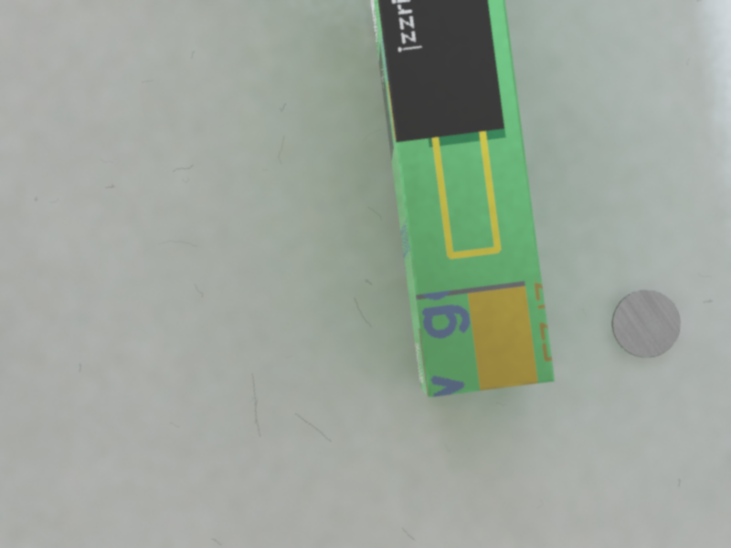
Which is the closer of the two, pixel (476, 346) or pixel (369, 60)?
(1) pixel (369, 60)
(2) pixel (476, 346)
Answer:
(2) pixel (476, 346)
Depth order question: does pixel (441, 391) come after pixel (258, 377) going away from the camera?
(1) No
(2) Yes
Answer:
(1) No
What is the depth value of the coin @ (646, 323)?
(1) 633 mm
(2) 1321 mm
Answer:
(1) 633 mm
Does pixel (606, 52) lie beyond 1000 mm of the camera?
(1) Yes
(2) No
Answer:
(2) No
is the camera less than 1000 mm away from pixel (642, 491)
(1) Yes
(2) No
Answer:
(1) Yes
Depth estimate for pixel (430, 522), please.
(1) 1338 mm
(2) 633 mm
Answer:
(2) 633 mm
